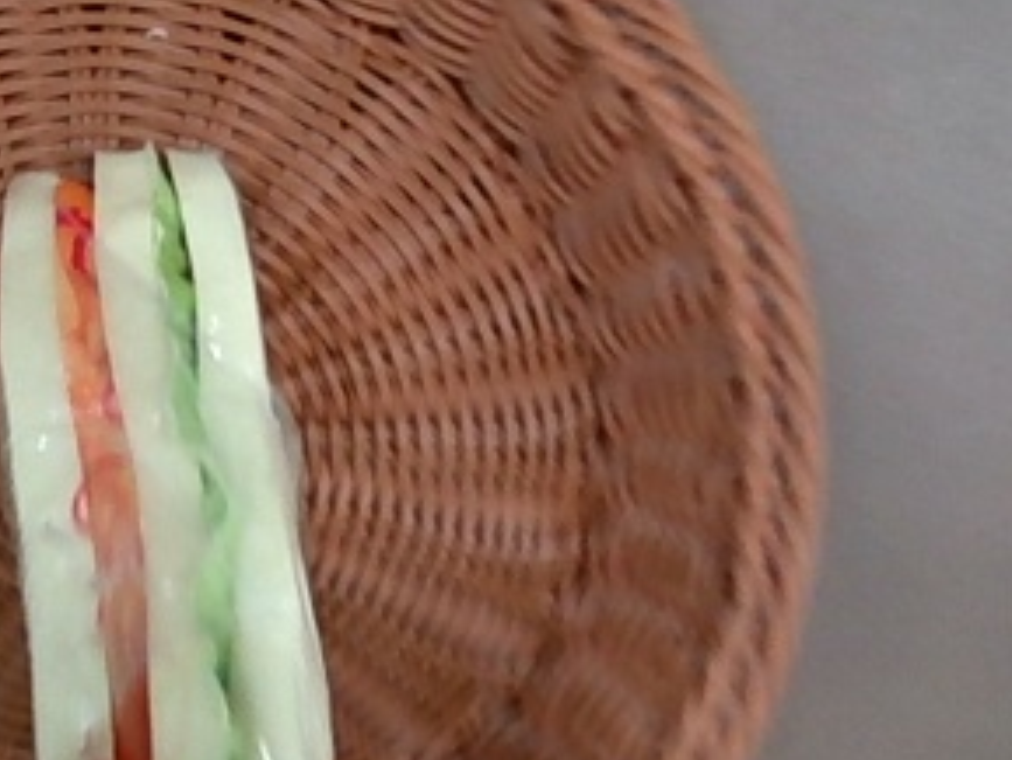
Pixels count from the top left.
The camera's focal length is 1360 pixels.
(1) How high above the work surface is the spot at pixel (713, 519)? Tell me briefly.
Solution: Its height is 0.046 m.
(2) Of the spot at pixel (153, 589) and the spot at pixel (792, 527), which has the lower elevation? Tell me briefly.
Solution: The spot at pixel (792, 527) is lower.
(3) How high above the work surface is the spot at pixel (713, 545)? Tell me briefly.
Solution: It's 0.047 m up.
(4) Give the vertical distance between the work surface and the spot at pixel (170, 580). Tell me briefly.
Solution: Its height is 0.093 m.
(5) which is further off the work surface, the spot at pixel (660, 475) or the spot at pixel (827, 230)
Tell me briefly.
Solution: It's the spot at pixel (660, 475).
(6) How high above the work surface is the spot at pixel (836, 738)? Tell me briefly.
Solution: Its height is 0.000 m.
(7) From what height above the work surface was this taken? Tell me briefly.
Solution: It's 0.321 m up.
